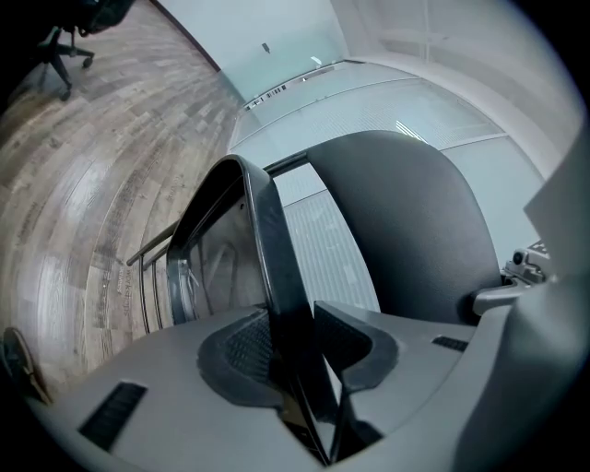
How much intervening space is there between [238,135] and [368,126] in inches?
59.71

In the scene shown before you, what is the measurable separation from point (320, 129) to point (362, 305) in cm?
112.1

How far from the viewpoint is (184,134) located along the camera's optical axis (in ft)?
2.65

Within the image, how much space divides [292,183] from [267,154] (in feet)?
1.52

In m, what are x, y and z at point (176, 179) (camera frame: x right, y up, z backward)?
(-0.778, 0.368, -0.700)

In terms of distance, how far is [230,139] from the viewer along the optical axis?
1.48m

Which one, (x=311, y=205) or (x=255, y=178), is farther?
(x=311, y=205)

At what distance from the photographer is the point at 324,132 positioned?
0.84m

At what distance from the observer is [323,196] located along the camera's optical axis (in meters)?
0.67

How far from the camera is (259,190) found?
0.11m

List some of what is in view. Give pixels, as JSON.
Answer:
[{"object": "padded backrest", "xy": [405, 221]}]

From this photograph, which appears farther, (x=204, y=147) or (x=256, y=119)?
(x=256, y=119)

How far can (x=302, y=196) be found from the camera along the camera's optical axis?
0.71m

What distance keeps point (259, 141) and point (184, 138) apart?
25.93 inches

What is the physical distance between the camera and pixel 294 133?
975mm

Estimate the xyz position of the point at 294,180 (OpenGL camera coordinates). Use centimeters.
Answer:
(-1.2, 32.5, -77.8)

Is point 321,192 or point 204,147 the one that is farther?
point 204,147

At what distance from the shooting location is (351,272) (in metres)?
0.51
